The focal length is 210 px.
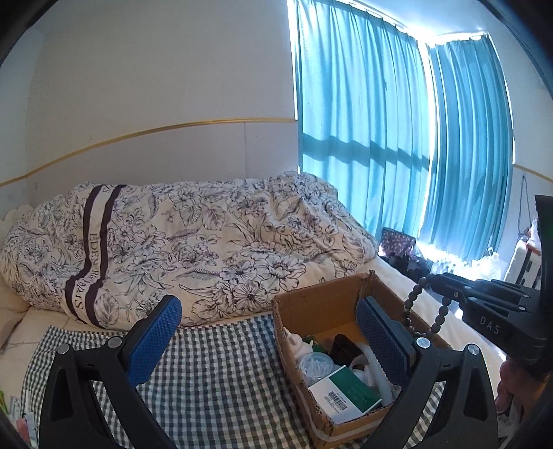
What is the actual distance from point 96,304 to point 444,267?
2.11 meters

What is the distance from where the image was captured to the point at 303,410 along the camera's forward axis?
0.839ft

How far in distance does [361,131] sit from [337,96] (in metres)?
0.33

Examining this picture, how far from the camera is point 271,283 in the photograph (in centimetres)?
55.5

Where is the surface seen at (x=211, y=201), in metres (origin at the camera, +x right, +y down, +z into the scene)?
(-0.213, -0.133, 0.768)

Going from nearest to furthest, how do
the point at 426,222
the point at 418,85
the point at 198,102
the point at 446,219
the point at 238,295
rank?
the point at 238,295
the point at 198,102
the point at 418,85
the point at 446,219
the point at 426,222

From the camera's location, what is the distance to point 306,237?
2.103ft

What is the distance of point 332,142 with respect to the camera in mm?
1375

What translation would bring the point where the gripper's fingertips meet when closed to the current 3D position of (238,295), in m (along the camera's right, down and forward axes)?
(-0.075, 0.114, 0.395)

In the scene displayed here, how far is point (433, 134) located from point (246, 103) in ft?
6.18

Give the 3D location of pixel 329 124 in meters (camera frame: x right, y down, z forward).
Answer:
(0.435, -0.795, 1.314)

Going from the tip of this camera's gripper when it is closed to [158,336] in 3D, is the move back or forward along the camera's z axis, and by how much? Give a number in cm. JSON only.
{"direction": "back", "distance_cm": 4.7}

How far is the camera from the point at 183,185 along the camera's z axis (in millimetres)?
829

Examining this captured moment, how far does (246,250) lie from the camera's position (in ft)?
2.11

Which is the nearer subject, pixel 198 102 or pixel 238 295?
pixel 238 295

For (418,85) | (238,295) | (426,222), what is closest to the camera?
(238,295)

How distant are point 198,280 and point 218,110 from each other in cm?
99.6

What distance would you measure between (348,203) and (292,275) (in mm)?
1221

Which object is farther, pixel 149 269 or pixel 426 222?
pixel 426 222

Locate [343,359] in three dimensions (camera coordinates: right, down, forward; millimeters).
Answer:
(150, 242, 353)

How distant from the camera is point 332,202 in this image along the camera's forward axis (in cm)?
84.9

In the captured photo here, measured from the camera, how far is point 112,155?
0.96m

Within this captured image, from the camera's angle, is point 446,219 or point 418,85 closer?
point 418,85

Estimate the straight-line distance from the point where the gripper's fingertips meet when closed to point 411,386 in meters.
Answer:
0.10

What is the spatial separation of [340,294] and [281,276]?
18.7 cm

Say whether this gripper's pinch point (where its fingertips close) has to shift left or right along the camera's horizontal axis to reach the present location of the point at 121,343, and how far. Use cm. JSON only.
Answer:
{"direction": "left", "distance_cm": 6.0}

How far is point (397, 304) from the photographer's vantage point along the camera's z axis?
337 mm
